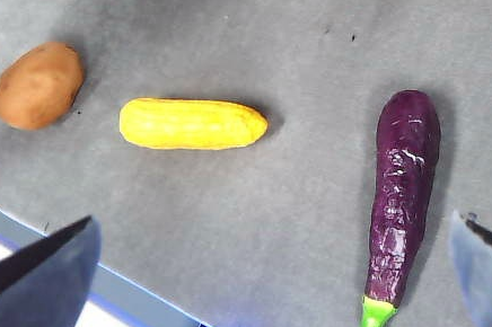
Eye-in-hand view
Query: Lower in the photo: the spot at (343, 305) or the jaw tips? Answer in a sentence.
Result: The spot at (343, 305) is lower in the photo.
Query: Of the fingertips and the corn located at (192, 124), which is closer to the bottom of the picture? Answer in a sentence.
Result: The fingertips are nearer the bottom of the picture than the corn located at (192, 124).
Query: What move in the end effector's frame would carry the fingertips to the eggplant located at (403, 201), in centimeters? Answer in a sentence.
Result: The hand-frame displacement from the fingertips to the eggplant located at (403, 201) is 7.9 cm right, 8.9 cm down and 17.5 cm forward.
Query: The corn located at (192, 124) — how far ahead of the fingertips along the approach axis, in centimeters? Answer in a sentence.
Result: The forward distance from the fingertips along the tool axis to the corn located at (192, 124) is 26.1 cm.
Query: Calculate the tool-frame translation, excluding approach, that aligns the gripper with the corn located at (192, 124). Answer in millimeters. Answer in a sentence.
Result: Aligning the claw with the corn located at (192, 124) in the gripper frame takes 70 mm left and 69 mm down.
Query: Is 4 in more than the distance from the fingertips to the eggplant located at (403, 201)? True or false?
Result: false
